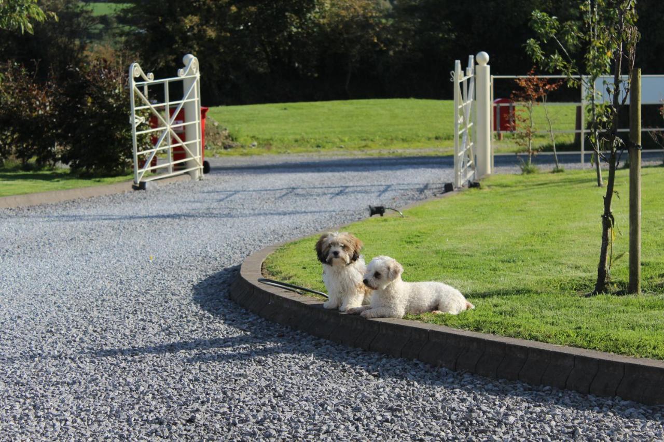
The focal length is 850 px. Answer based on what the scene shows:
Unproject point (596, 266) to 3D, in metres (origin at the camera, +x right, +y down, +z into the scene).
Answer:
(2.41, 0.42, 7.72)

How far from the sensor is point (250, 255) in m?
9.32

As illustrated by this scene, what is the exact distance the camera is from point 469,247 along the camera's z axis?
8.97 meters

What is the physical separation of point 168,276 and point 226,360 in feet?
10.1

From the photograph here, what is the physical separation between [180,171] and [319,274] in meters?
10.6

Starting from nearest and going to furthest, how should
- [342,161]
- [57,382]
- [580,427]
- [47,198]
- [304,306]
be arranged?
[580,427] → [57,382] → [304,306] → [47,198] → [342,161]

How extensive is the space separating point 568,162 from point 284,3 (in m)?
26.9

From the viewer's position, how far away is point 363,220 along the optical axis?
1170cm

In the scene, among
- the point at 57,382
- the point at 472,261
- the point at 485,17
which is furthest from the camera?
the point at 485,17

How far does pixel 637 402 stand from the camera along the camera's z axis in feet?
15.6

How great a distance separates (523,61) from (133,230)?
34.5 meters

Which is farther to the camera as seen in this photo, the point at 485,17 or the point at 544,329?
the point at 485,17

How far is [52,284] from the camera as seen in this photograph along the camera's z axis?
28.3 feet

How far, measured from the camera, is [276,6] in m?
44.5

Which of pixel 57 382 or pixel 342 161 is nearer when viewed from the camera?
pixel 57 382

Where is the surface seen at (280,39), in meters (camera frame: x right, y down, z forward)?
(-2.67, -9.40, 43.69)

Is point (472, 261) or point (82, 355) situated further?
point (472, 261)

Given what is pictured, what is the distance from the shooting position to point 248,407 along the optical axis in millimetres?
4980

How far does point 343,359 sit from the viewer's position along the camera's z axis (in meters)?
5.94

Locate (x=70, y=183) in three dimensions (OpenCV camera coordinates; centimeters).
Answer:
(-512, -73, 1658)

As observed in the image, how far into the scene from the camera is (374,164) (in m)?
21.3

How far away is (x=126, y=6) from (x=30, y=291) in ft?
139

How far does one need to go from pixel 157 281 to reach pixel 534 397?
4769mm
